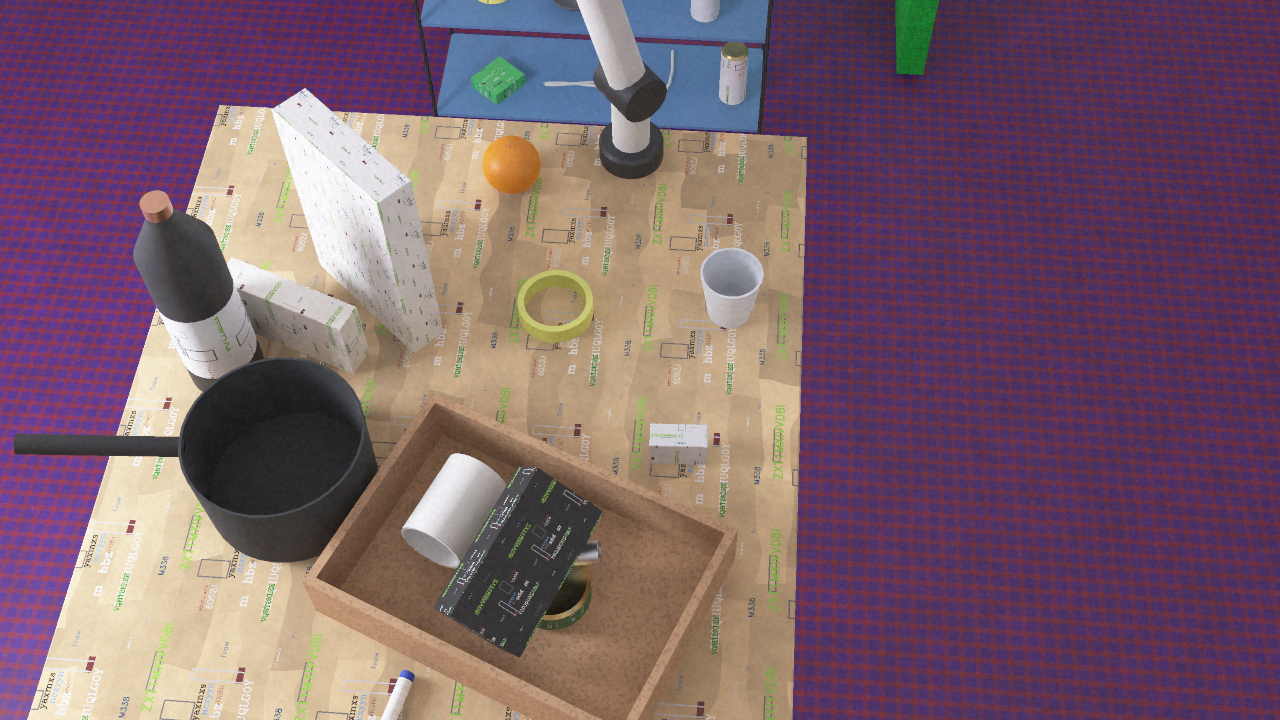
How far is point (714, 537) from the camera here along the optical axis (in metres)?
1.60

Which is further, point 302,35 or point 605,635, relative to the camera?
point 302,35

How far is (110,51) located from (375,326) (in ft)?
5.29

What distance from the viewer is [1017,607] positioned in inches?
94.60

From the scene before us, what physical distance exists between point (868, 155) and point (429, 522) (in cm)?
161.5

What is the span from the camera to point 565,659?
1580 millimetres

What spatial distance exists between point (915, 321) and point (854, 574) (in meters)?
0.52

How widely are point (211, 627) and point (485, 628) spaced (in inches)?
13.03

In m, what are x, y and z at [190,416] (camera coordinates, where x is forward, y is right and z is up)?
(1.622, -0.490, -0.062)

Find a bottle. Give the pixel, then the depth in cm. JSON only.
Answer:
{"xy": [193, 291], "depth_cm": 159.4}

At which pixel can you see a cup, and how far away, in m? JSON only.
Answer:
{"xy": [732, 281], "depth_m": 1.820}

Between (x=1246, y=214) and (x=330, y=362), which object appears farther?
(x=1246, y=214)

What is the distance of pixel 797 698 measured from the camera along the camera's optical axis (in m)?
2.32

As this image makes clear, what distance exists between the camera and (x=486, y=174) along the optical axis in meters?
1.90

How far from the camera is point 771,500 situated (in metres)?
1.68

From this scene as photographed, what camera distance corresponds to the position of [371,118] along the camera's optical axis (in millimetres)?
2003

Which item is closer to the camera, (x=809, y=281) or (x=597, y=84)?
(x=597, y=84)

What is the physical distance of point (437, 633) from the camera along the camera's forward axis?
1.60 m

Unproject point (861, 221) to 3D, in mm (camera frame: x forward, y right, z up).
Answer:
(2835, 422, 264)
